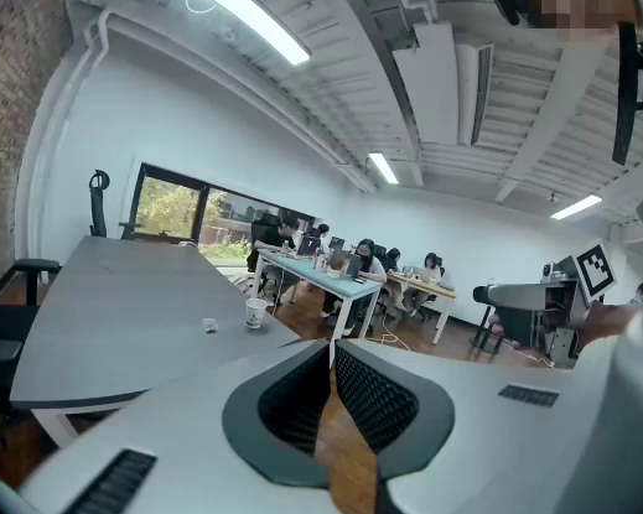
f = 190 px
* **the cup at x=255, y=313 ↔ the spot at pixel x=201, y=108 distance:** 8.5 feet
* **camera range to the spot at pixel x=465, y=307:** 10.7 feet
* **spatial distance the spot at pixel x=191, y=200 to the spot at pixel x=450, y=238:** 15.7 feet
